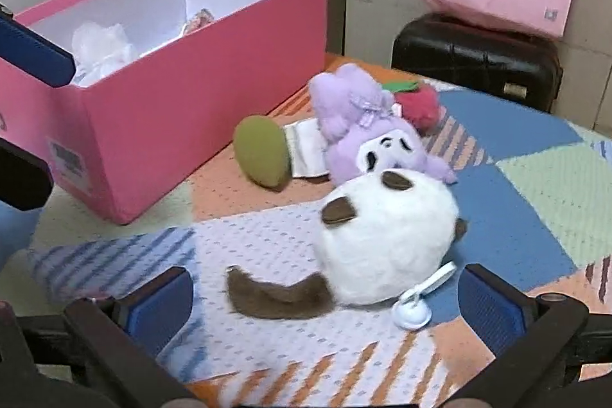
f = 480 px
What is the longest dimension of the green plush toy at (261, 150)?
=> About 5.8 cm.
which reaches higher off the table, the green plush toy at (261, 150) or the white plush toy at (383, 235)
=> The white plush toy.
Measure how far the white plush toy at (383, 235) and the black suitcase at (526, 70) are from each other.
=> About 77.7 cm.
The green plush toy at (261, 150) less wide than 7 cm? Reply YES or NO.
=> YES.
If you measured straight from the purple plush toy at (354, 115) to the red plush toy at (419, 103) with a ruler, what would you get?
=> About 9.0 cm.
